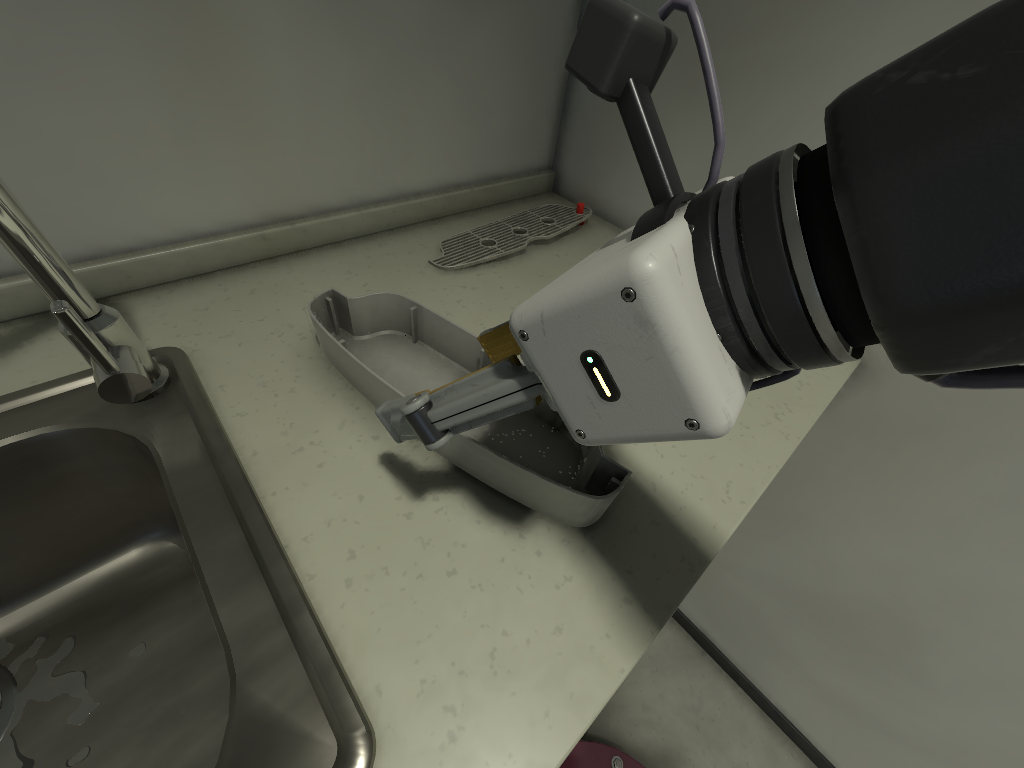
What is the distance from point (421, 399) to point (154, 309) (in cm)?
44.7

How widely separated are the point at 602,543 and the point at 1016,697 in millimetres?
781

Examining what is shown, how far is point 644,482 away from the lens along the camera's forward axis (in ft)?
1.203

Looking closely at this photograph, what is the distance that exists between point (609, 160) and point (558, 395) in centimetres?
70.3

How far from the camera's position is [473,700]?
244 millimetres

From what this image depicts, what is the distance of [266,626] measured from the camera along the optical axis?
0.838 feet

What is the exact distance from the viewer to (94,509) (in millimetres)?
392

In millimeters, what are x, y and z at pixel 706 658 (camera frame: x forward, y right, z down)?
(1069, 524, 739)

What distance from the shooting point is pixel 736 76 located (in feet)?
1.703

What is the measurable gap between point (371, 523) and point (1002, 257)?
33.7 cm

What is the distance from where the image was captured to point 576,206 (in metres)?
0.784

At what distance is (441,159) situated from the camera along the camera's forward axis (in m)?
0.628

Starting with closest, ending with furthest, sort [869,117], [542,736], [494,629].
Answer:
[869,117], [542,736], [494,629]

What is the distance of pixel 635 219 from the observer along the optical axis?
710 millimetres

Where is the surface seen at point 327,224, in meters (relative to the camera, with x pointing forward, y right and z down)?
(0.556, -0.258, -0.223)

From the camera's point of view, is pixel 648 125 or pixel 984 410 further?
pixel 984 410

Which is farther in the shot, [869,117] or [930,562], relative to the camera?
[930,562]

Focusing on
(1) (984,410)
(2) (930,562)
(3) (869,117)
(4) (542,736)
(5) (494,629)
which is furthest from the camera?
(2) (930,562)

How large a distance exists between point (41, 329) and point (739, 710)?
1.493 metres

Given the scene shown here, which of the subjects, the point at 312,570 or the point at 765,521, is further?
the point at 765,521

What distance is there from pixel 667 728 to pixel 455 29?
144.3 centimetres

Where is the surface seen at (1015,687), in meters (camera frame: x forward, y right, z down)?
(0.574, 0.727, 0.438)

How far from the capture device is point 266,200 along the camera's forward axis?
1.651 ft
